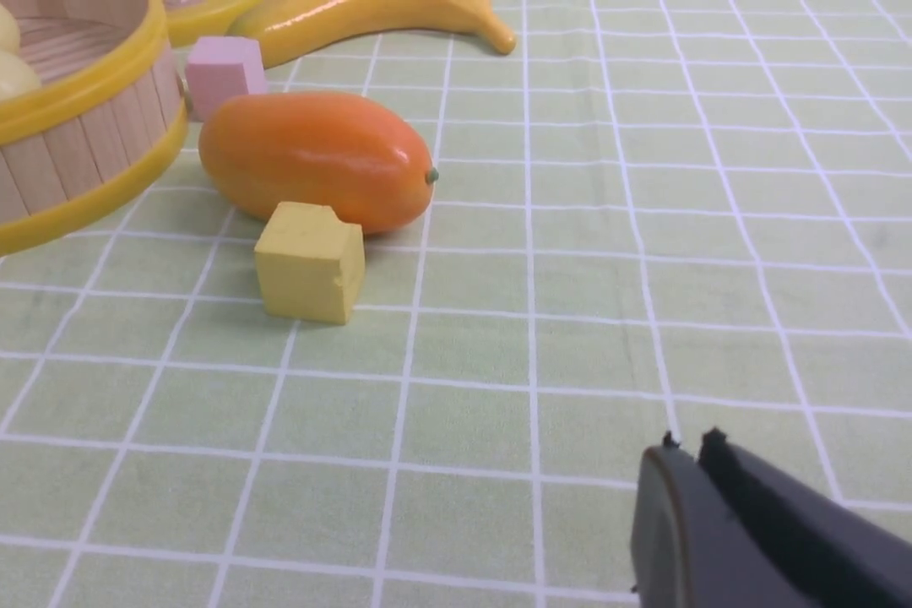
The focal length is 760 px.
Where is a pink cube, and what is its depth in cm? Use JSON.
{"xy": [223, 70], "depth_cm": 41.8}
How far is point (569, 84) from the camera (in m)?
0.455
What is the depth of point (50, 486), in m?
0.264
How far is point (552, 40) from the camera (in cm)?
49.9
